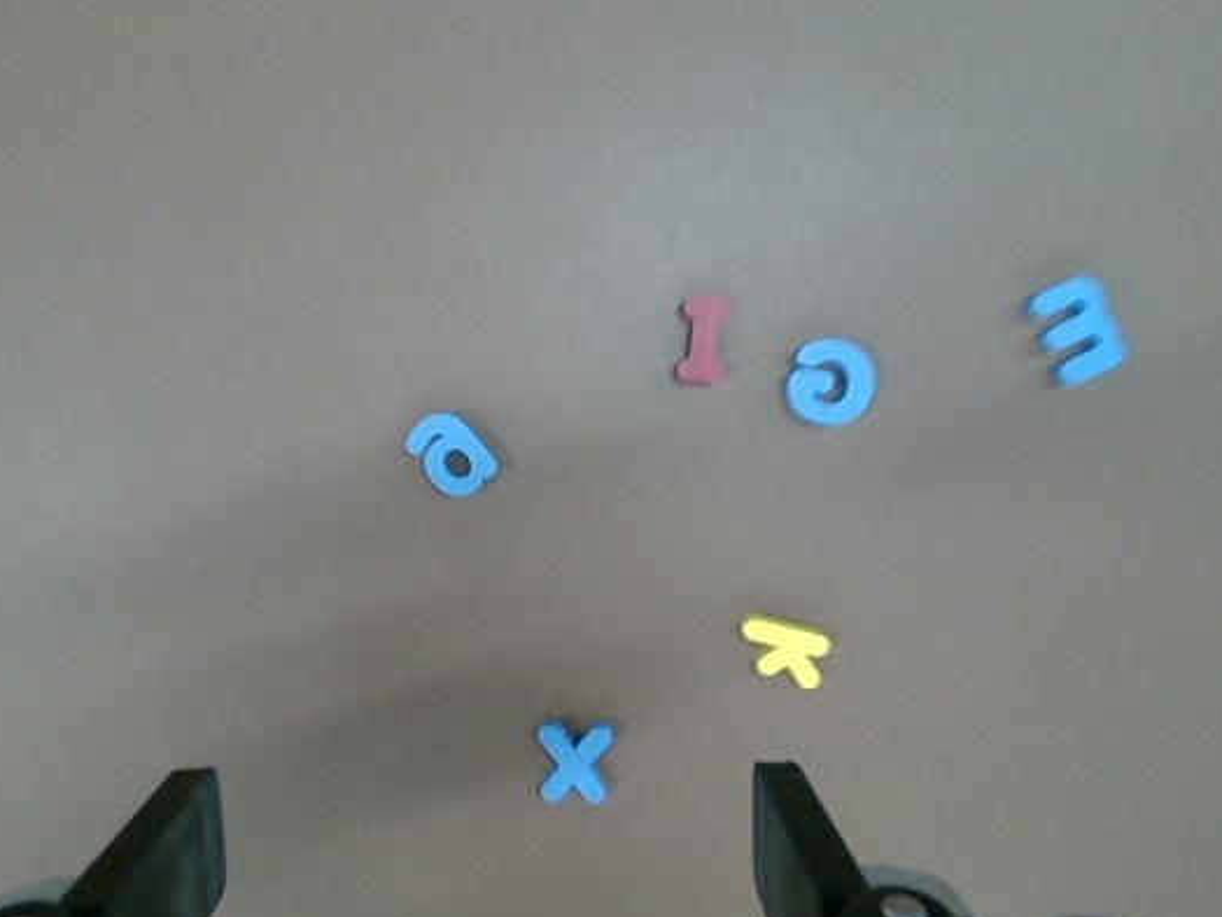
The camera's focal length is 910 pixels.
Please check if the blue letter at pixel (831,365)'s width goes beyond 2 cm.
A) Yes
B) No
A) Yes
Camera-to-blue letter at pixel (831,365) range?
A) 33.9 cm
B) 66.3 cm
A) 33.9 cm
